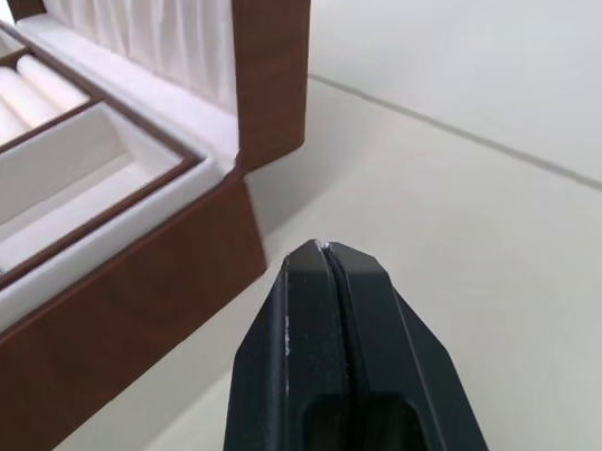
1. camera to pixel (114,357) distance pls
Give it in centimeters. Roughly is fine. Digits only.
14
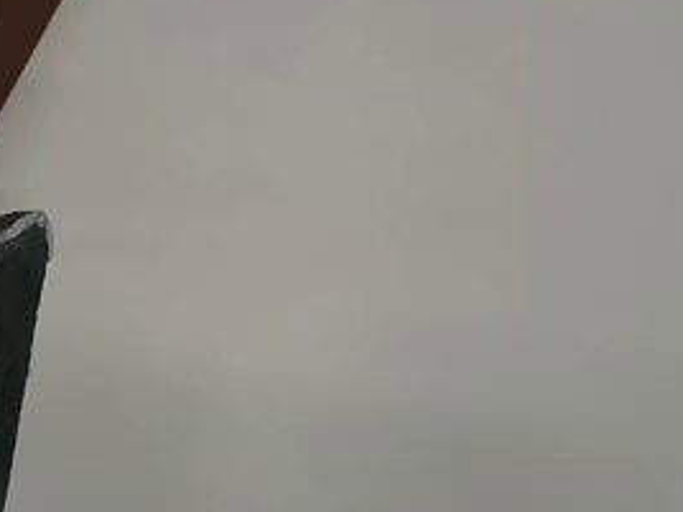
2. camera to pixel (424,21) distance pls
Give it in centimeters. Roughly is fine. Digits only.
22
